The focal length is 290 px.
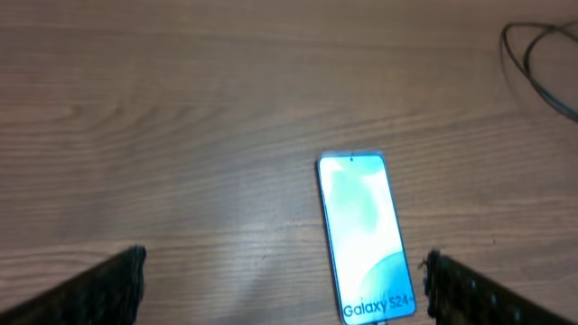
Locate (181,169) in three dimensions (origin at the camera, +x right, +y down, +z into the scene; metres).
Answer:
(-0.099, 0.005, 0.268)

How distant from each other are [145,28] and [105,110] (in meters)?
0.102

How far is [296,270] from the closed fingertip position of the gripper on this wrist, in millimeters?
179

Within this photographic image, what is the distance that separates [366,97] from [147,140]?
239 millimetres

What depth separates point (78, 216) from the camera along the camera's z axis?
0.779ft

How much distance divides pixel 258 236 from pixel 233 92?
0.148 m

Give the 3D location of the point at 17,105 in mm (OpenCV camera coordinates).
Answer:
(-237, -51, 254)

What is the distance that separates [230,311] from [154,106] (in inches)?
7.85

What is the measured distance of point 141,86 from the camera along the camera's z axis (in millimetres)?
285

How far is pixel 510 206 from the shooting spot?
34.2cm

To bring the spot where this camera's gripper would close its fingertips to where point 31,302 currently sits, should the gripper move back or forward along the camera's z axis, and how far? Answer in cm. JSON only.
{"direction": "back", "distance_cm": 3.4}

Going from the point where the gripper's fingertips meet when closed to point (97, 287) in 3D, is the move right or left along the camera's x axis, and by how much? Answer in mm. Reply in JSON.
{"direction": "left", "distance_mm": 47}

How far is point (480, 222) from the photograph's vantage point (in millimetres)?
325

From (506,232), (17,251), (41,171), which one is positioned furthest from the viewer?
(506,232)

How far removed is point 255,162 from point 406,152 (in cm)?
17.3

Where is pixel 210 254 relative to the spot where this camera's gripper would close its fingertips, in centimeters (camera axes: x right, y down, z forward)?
(-6.7, 4.4, 15.6)

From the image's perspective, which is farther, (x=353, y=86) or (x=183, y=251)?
(x=353, y=86)

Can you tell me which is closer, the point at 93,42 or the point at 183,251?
the point at 183,251

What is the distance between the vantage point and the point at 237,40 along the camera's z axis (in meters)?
0.327

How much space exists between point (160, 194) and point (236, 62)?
15.9 cm

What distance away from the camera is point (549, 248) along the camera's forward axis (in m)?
0.335

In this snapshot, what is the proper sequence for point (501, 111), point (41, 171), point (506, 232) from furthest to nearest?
point (501, 111)
point (506, 232)
point (41, 171)

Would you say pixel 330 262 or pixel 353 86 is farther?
pixel 353 86

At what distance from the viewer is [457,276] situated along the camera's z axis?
0.265 feet

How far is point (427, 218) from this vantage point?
311 millimetres

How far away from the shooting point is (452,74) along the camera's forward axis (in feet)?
1.276

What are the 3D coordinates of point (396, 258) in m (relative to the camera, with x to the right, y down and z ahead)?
(0.102, 0.091, 0.279)
